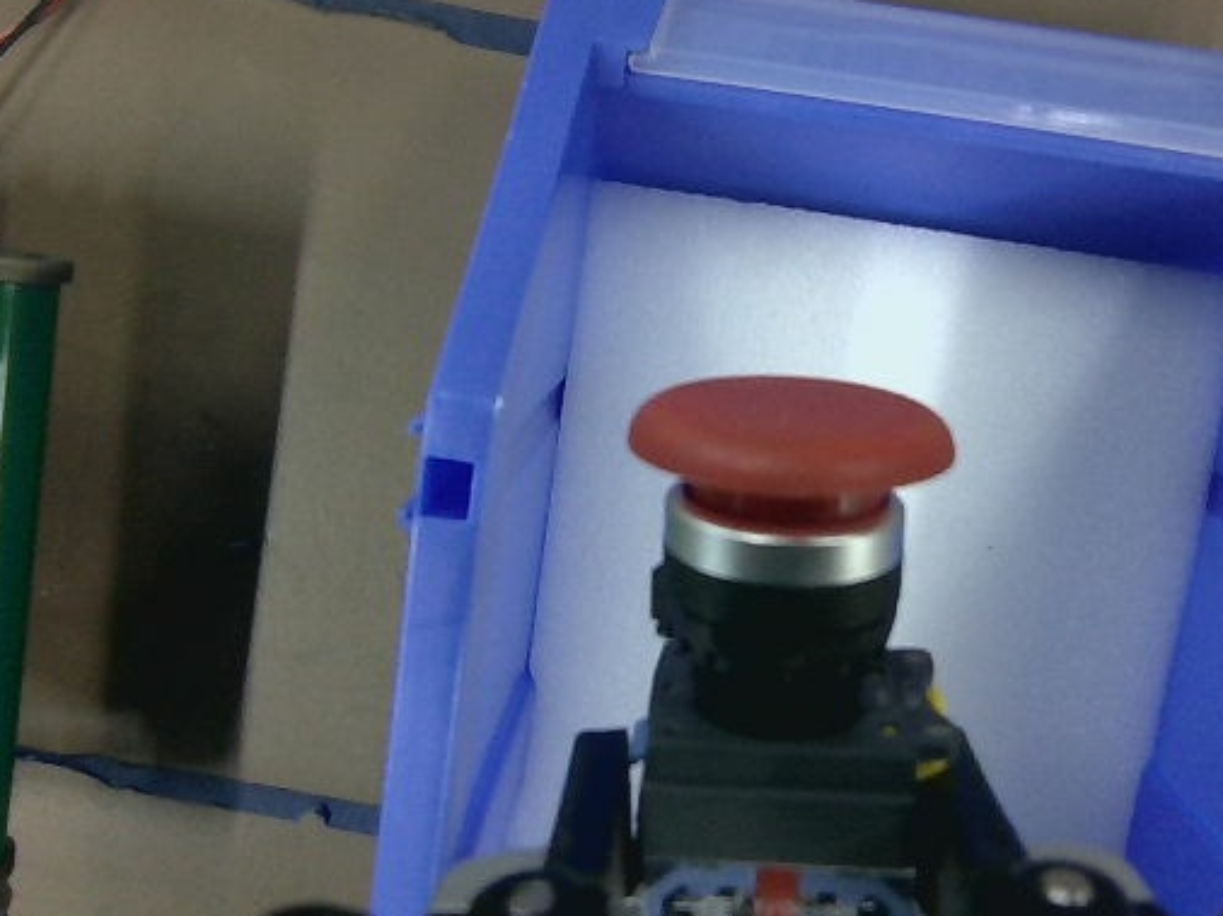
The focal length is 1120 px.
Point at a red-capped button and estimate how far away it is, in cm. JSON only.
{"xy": [793, 453], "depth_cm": 13.3}
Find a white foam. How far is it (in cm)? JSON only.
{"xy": [1074, 368], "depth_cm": 29.8}
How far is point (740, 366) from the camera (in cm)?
29.6
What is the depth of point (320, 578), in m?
0.34
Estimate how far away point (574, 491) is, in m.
0.30
